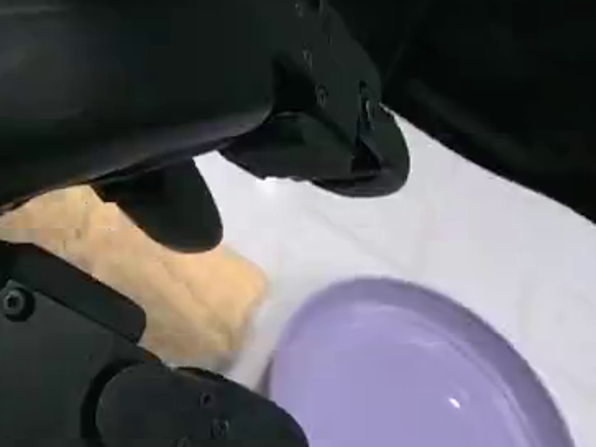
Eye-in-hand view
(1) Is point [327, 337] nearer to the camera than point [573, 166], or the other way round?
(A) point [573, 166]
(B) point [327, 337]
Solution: B
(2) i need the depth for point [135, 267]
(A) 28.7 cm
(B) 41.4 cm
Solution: A
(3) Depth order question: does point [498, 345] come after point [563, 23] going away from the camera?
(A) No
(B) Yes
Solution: A
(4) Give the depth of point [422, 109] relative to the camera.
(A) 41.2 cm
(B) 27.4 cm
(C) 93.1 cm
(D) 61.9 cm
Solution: C
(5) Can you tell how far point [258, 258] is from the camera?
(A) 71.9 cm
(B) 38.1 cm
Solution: B
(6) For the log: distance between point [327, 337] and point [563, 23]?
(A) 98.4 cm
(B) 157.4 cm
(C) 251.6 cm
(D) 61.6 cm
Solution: D
